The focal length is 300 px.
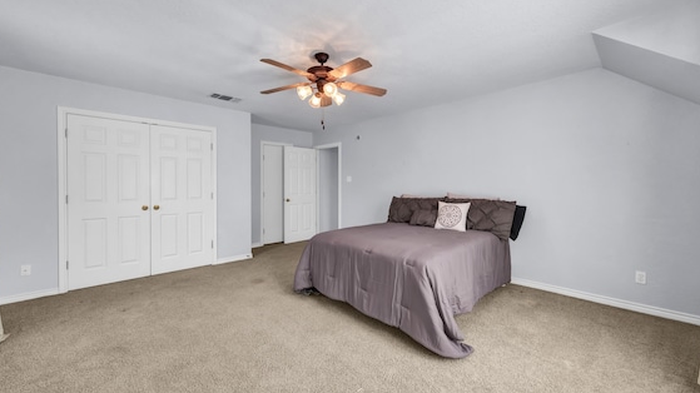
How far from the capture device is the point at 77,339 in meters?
2.31

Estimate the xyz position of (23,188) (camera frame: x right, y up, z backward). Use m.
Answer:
(-3.35, 0.09, -3.08)

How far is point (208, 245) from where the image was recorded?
437cm

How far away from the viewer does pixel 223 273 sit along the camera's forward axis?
156 inches

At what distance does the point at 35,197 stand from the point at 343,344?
3.54m

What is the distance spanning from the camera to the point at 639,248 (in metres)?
2.76

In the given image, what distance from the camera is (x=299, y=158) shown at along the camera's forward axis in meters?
6.08

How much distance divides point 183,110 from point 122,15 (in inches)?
84.8

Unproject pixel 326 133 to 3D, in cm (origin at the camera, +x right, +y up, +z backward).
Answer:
(-48, 129, -605)

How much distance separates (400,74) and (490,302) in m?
2.48

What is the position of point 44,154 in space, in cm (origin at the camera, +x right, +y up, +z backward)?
(-324, 45, -318)

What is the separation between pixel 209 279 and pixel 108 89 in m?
2.55

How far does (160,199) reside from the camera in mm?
3955

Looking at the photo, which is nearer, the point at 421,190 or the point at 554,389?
the point at 554,389

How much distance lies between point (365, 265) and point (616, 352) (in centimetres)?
186

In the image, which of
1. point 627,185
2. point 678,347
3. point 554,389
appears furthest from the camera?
point 627,185

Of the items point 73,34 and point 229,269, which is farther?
point 229,269

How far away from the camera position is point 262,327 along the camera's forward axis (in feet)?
8.14

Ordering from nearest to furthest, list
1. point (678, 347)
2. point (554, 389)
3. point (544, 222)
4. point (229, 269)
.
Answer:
point (554, 389) → point (678, 347) → point (544, 222) → point (229, 269)

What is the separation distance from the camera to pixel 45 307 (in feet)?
9.57

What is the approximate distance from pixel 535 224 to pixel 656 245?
3.17ft

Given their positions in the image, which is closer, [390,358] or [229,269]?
[390,358]

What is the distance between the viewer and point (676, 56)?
1936 mm
